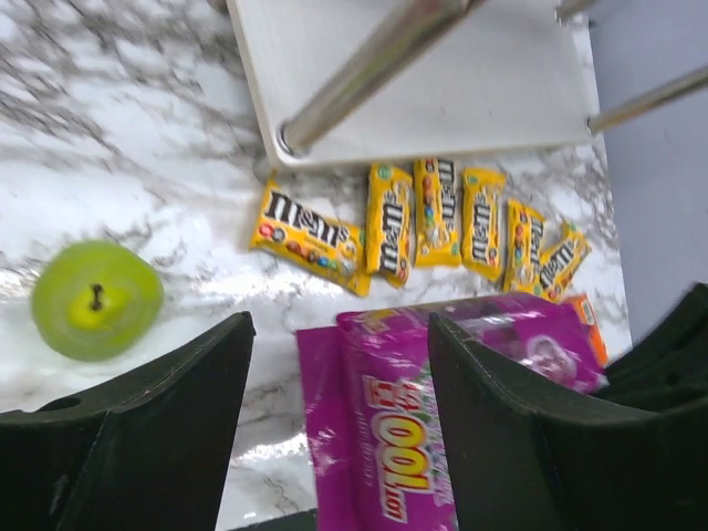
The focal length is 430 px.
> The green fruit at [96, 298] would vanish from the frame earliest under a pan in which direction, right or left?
right
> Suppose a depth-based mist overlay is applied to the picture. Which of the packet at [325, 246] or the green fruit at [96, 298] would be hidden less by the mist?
the green fruit
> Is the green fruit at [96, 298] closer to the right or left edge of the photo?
left
